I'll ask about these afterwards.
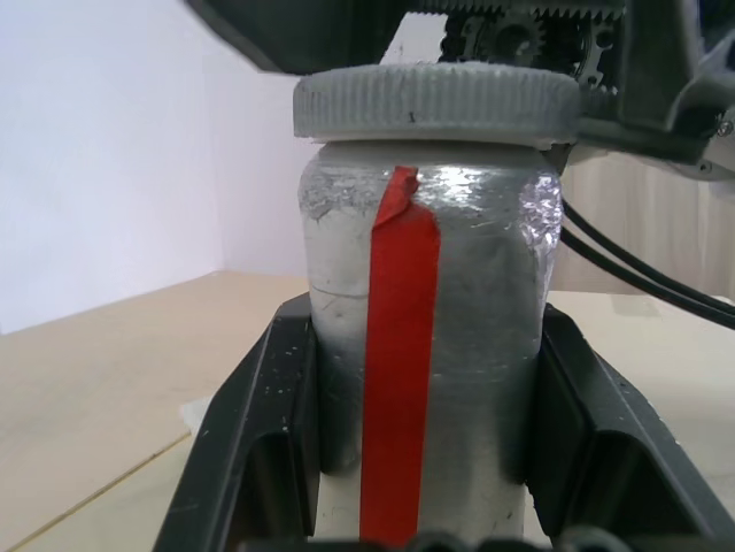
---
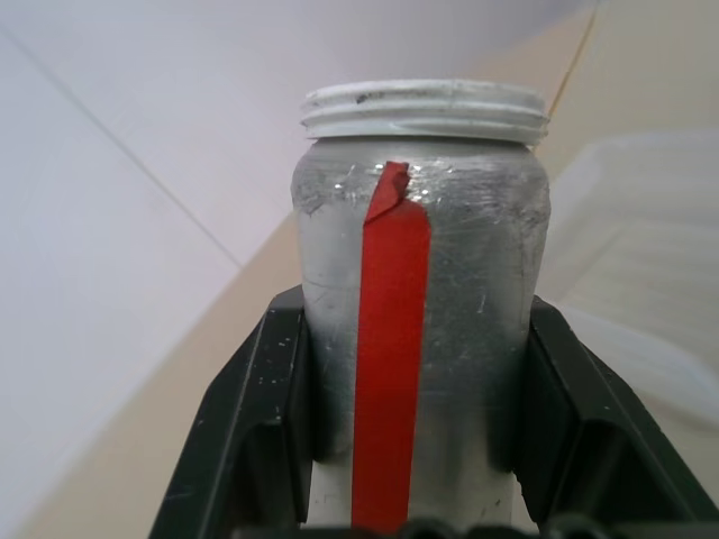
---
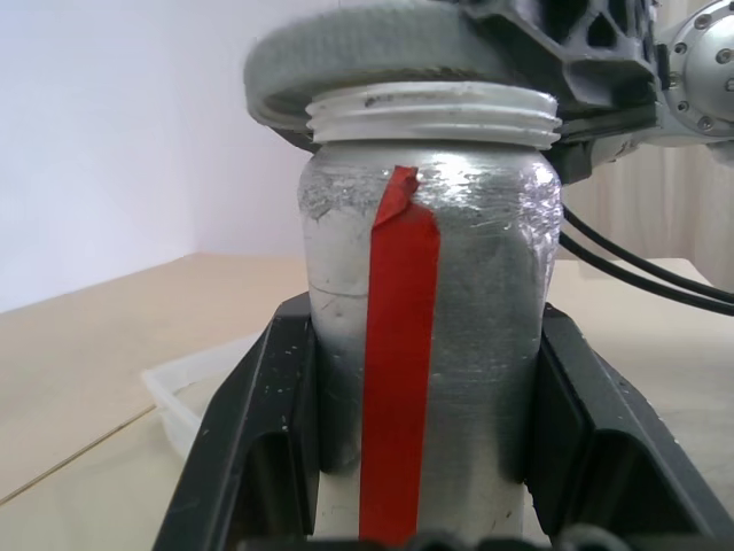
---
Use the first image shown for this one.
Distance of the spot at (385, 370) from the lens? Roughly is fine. 3 inches
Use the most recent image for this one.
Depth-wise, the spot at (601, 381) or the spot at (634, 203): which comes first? The spot at (601, 381)
